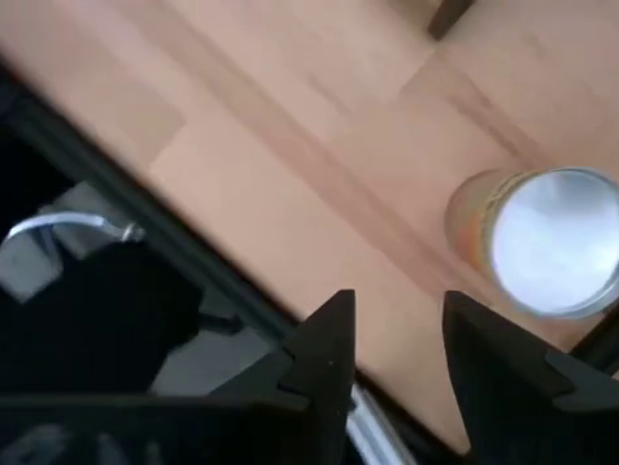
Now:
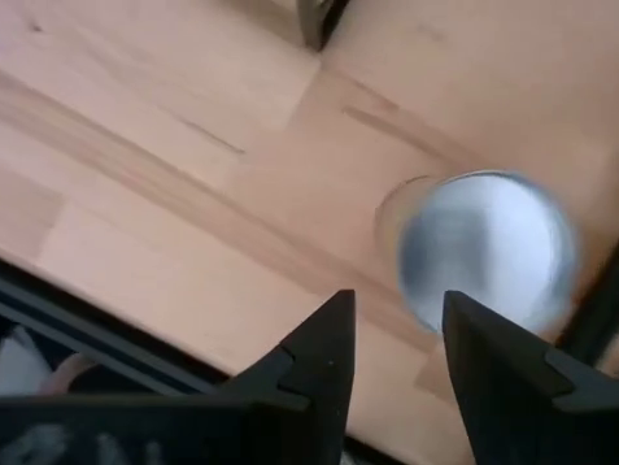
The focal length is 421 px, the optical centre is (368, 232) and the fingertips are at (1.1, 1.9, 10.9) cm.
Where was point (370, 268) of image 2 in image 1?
[436, 242]
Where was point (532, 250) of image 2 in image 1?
[603, 245]
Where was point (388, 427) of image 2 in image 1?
[415, 384]
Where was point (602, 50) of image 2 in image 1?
out of view
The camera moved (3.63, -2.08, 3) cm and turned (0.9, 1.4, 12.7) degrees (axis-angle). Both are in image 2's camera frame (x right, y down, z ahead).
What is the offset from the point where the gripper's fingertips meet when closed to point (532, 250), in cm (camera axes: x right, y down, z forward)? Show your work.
In image 1: (603, 245)
Lens distortion: small
Without the rotation = (603, 245) rotated by (-0.9, -1.4, -12.7) degrees = (588, 201)
Disparity in x = 588 - 532 = 56 px
Pixels from centre = 588 - 368 = 220 px
Depth = (focal length × move right - pixels from centre × move ahead) / disparity = (421 × 3.63 - 220 × 3) / 56 = (1528.23 - 660) / 56 = 868.23 / 56 = 15.5 cm
Right of the camera = (x - centre x) × depth / focal length = (532 - 368) × 15.5 / 421 = 6.0 cm
Down from the camera = (y - centre y) × depth / focal length = (250 - 232) × 15.5 / 421 = 0.7 cm
From the fingertips = (right, down, depth) - fingertips = (6.0, 0.7, 15.5) - (1.1, 1.9, 10.9) = (4.9, -1.2, 4.6) cm
Would the fingertips close on that exact spot? no
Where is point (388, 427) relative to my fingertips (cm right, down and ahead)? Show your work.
In image 1: (415, 384)
Lens distortion: small
Without the rotation = (415, 384) rotated by (-0.9, -1.4, -12.7) degrees = (438, 378)
Disparity in x = 438 - 388 = 50 px
Pixels from centre = 438 - 368 = 70 px
Depth = (focal length × move right - pixels from centre × move ahead) / disparity = (421 × 3.63 - 70 × 3) / 50 = (1528.23 - 210) / 50 = 1318.23 / 50 = 26.4 cm
Right of the camera = (x - centre x) × depth / focal length = (388 - 368) × 26.4 / 421 = 1.3 cm
Down from the camera = (y - centre y) × depth / focal length = (427 - 232) × 26.4 / 421 = 12.2 cm
From the fingertips = (right, down, depth) - fingertips = (1.3, 12.2, 26.4) - (1.1, 1.9, 10.9) = (0.2, 10.3, 15.5) cm
Would the fingertips close on that exact spot? no
